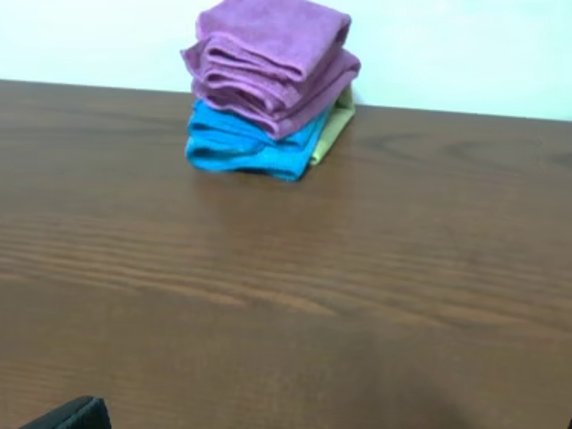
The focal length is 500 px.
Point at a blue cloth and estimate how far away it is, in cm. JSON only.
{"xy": [231, 147], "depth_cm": 45.2}
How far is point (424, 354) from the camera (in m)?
0.305
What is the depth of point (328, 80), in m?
0.464
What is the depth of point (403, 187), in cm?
45.8
